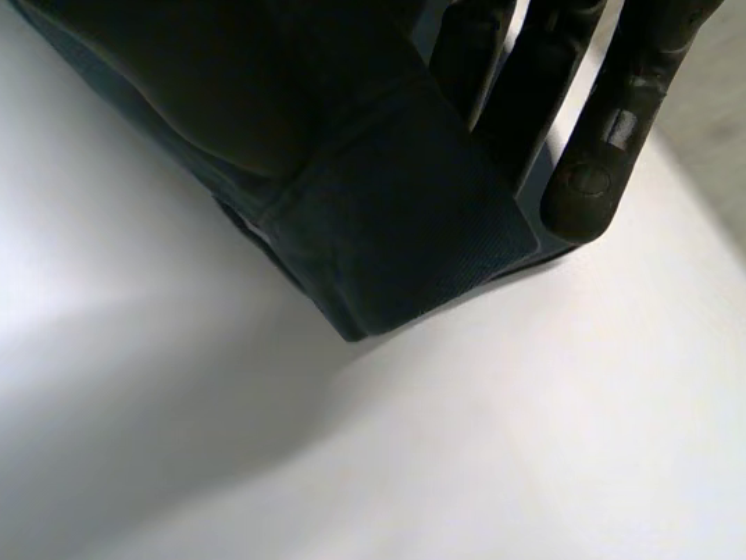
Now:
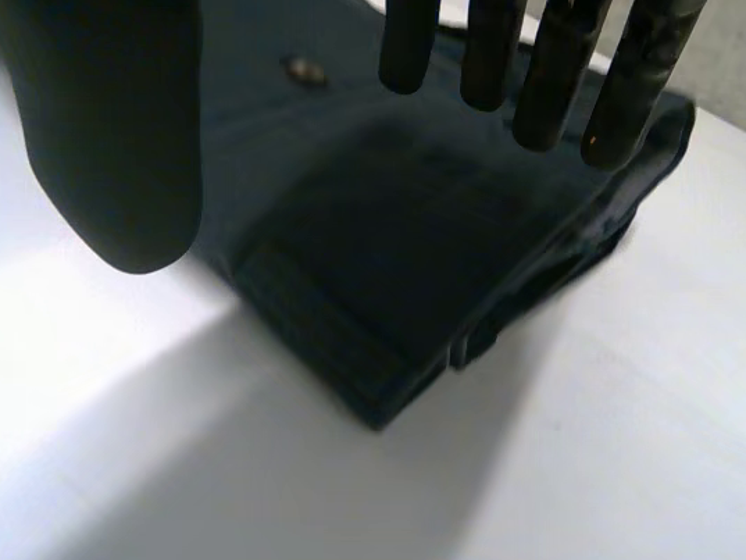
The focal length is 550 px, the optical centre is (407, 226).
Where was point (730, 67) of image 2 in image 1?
out of view
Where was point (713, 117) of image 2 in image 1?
[720, 235]
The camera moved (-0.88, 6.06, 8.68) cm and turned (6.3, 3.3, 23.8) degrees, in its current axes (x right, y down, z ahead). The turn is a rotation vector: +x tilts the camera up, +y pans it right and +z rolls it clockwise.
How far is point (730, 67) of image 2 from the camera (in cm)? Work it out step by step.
In image 1: out of view, so can't triangulate
Depth by eye ≈ 62.4 cm
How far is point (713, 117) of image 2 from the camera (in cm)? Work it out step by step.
In image 1: (720, 235)
Lens distortion: small
With the camera's turn undone = (720, 235) rotated by (-6.3, -3.3, -23.8) degrees = (669, 176)
Shift in y = 176 - 117 = 59 px
Pixels from centre = 176 - 226 = -50 px
Depth = (focal length * move down - pixels from centre * move ahead) / shift = (550 * 6.06 - (-50) * 8.68) / 59 = (3333 - (-434)) / 59 = 3767 / 59 = 63.8 cm
